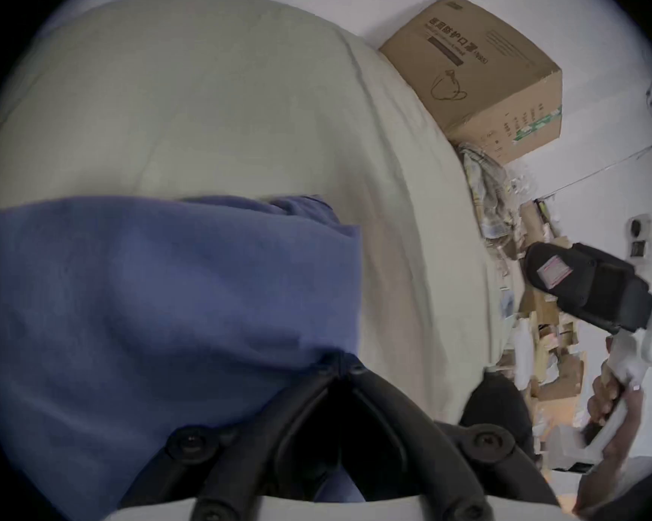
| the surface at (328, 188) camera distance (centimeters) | 14.9 |
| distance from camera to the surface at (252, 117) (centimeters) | 13.0 |
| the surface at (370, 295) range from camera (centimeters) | 14.4 |
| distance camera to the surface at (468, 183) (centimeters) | 45.0 |
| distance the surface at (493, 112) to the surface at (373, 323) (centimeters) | 73.9 |
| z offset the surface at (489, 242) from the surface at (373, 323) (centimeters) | 26.2 |
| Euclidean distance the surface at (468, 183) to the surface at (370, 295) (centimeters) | 50.8 |
